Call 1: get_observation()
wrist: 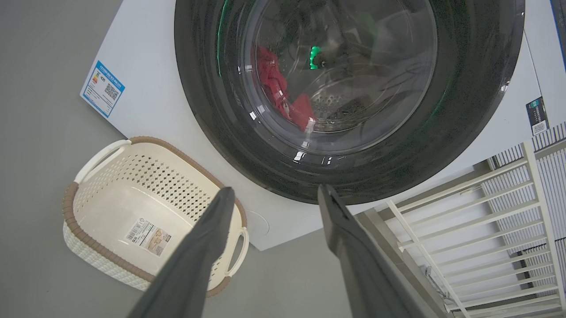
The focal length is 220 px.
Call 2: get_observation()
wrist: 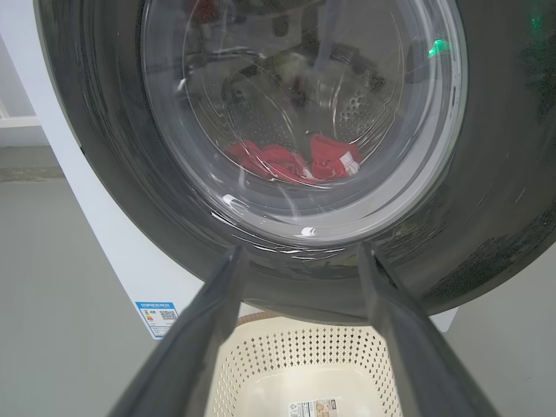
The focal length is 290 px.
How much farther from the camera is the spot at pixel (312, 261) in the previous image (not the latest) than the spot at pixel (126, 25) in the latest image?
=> 0.537 m.
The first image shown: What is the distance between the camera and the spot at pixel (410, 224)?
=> 1.495 m.
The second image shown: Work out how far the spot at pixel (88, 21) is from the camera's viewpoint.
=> 0.244 m.
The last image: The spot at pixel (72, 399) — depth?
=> 0.483 m.
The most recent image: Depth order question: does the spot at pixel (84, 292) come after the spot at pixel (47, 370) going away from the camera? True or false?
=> True.
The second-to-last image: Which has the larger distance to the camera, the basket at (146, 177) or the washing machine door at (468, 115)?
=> The basket.
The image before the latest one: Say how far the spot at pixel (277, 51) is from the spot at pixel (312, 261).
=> 0.717 m.
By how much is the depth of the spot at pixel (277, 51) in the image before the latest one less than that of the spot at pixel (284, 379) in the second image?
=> 0.085 m.
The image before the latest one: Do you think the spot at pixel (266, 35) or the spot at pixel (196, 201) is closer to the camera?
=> The spot at pixel (266, 35).
